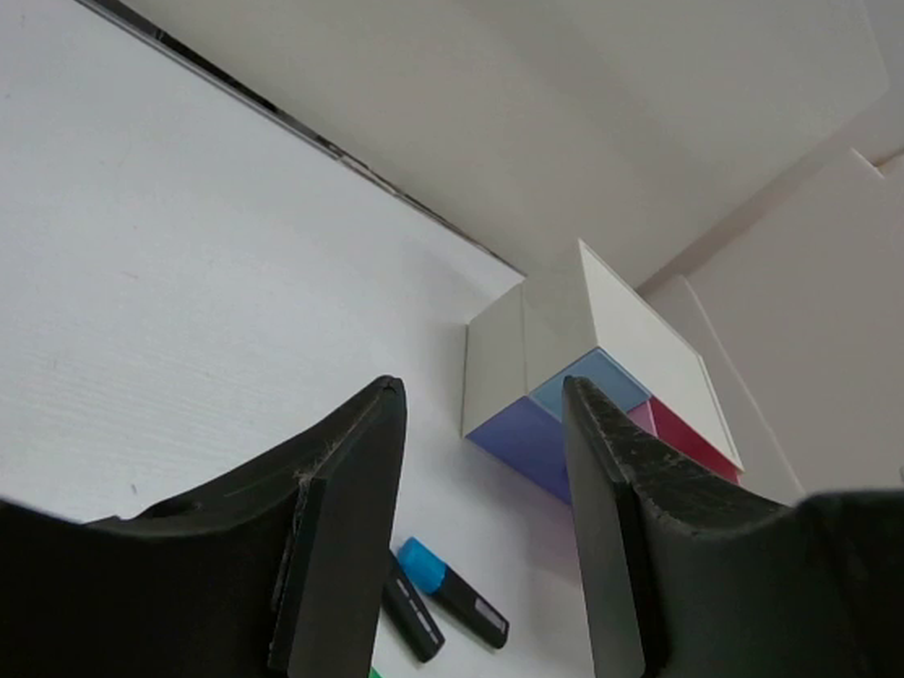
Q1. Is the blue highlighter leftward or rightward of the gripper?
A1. left

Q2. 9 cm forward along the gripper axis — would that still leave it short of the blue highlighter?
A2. no

